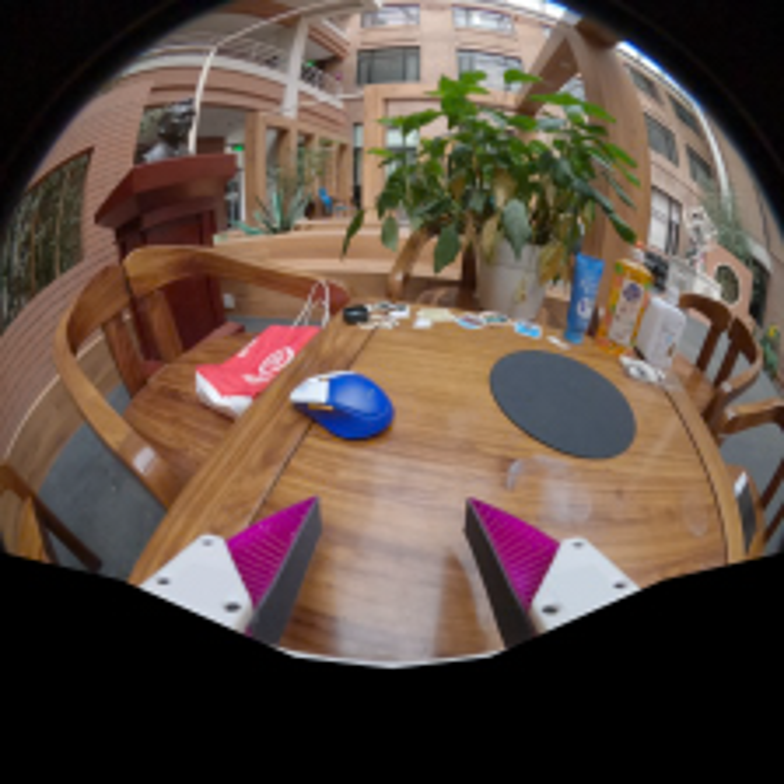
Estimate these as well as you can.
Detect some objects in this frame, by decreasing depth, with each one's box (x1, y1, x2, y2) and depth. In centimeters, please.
- wooden chair: [388, 228, 480, 312]; 113.5 cm
- red and white bag: [196, 284, 329, 416]; 53.2 cm
- wooden chair: [56, 245, 318, 508]; 49.6 cm
- black key fob: [343, 304, 368, 326]; 48.0 cm
- blue tube: [564, 252, 606, 343]; 40.1 cm
- orange bottle: [595, 259, 654, 354]; 37.1 cm
- round black mat: [490, 350, 637, 458]; 33.0 cm
- blue computer mouse: [290, 371, 396, 438]; 27.2 cm

